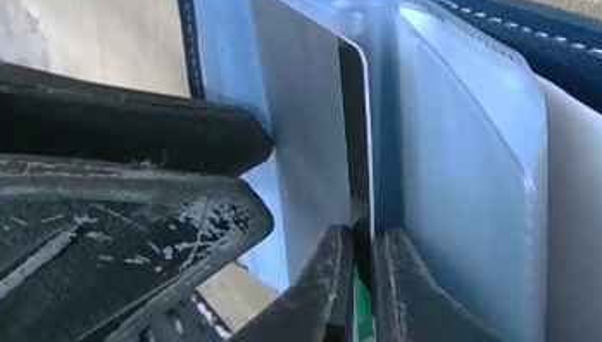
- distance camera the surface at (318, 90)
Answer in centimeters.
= 15.0
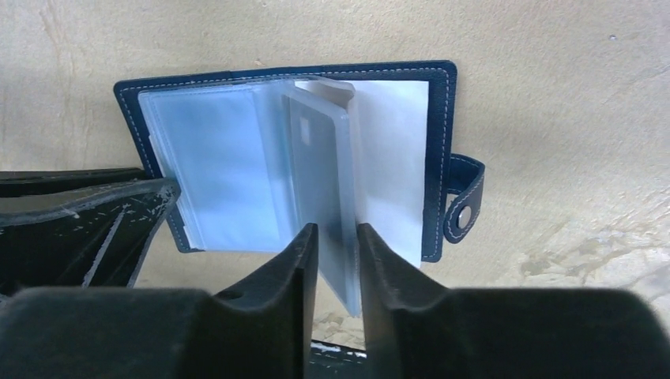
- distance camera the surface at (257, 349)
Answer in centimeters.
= 5.4
